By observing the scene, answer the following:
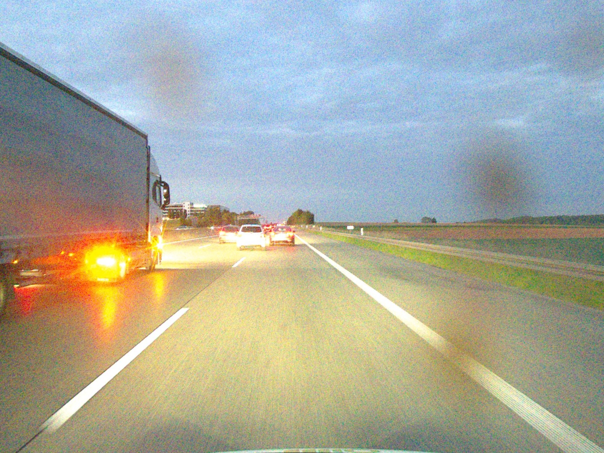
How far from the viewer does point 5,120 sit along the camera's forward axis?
897cm

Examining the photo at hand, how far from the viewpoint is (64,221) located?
11.4 m

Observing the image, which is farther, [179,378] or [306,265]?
[306,265]

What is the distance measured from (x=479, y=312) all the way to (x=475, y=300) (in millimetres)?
1776

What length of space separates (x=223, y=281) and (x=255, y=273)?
3.06m

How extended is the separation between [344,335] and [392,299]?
14.3 feet

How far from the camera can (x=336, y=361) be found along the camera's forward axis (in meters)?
6.85

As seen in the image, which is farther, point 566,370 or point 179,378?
point 566,370

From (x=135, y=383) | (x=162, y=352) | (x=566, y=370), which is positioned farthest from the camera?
(x=162, y=352)

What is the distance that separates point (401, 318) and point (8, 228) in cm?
630

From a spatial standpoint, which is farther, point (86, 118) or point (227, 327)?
point (86, 118)

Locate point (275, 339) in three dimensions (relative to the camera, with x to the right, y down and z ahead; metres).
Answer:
(-0.35, 1.43, 8.07)

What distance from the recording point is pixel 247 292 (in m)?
13.7

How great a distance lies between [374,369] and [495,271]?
12.3 meters

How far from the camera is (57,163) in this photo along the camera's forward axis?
11073 mm

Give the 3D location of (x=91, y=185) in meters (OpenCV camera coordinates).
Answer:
(-4.50, -0.84, 12.98)

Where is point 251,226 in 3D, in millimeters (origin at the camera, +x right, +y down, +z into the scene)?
(-2872, -15, 34942)

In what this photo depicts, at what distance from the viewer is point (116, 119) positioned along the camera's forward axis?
1452 centimetres

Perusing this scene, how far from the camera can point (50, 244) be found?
1069cm

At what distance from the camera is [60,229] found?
36.6 feet

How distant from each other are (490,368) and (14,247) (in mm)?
7112

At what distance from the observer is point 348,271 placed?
19.9 metres

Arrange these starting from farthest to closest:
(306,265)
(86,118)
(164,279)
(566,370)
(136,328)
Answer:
(306,265)
(164,279)
(86,118)
(136,328)
(566,370)
